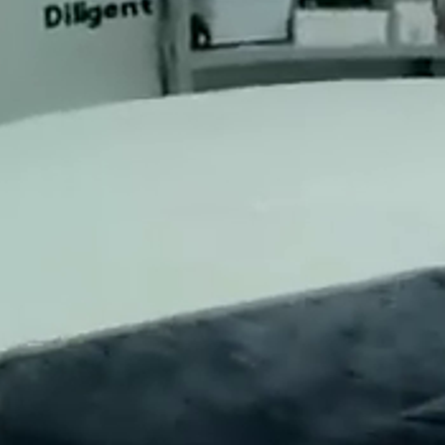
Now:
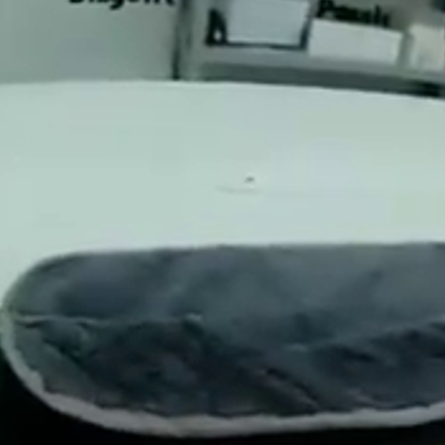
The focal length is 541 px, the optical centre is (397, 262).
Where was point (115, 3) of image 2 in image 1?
[93, 22]
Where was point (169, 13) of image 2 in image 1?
[148, 24]
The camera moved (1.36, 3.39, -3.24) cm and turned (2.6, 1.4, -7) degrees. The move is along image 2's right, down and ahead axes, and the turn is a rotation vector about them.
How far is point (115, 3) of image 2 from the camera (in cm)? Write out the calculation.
Match in image 1: (93, 22)
Lens distortion: too large to triangulate
Depth by eye ~ 208.8 cm
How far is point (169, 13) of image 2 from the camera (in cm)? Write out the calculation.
Match in image 1: (148, 24)
Lens distortion: too large to triangulate
Depth by eye ~ 224.3 cm
